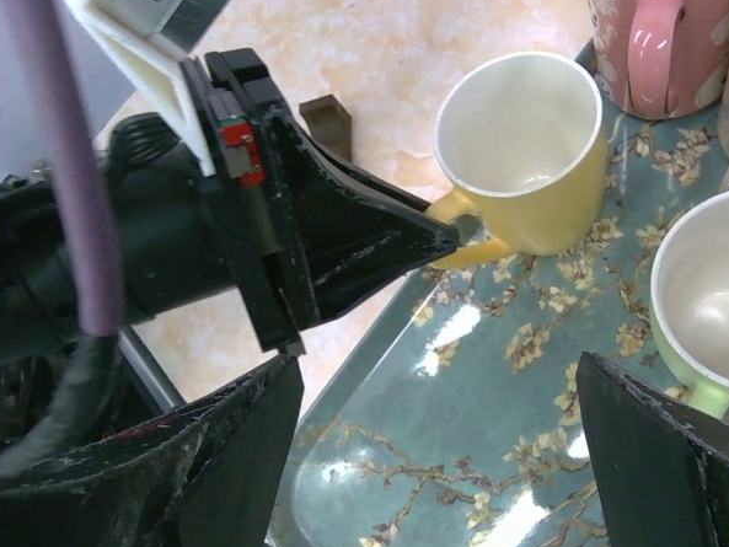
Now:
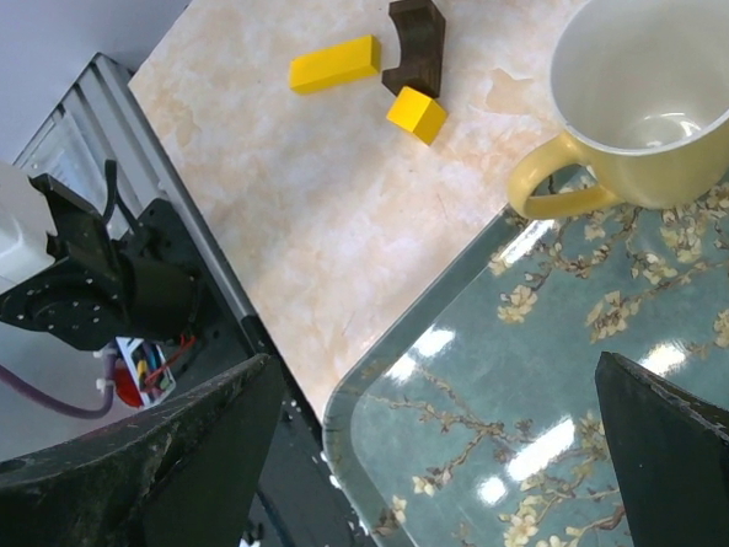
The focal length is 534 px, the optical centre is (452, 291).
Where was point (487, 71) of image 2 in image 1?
[392, 154]
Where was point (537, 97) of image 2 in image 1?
[438, 170]
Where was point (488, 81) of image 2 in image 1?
[394, 162]
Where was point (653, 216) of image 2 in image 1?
[549, 255]
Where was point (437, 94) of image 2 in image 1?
hidden
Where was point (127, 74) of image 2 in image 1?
hidden
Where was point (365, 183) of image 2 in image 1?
hidden
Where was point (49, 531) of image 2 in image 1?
on the gripper
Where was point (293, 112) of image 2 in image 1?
hidden
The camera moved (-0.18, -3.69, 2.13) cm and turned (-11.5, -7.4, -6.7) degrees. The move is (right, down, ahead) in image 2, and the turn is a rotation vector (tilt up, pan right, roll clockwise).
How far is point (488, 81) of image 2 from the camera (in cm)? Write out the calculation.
Match in image 1: (394, 162)
Lens distortion: small
Corrected for the turn = (394, 162) rotated by (11.5, 7.4, 6.7) degrees = (485, 40)
Disparity in y = 40 - 81 = -41 px
Pixels from centre = 40 - 291 = -251 px
Depth = (focal length * move down - pixels from centre * move ahead) / disparity = (534 * (-3.69) - (-251) * 2.13) / (-41) = (-1970.46 - (-534.63)) / (-41) = -1435.83 / (-41) = 35.0 cm
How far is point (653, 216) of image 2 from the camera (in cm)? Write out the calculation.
Match in image 1: (549, 255)
Lens distortion: small
Corrected for the turn = (549, 255) rotated by (11.5, 7.4, 6.7) degrees = (637, 158)
Disparity in y = 158 - 216 = -58 px
Pixels from centre = 158 - 291 = -133 px
Depth = (focal length * move down - pixels from centre * move ahead) / disparity = (534 * (-3.69) - (-133) * 2.13) / (-58) = (-1970.46 - (-283.29)) / (-58) = -1687.17 / (-58) = 29.1 cm
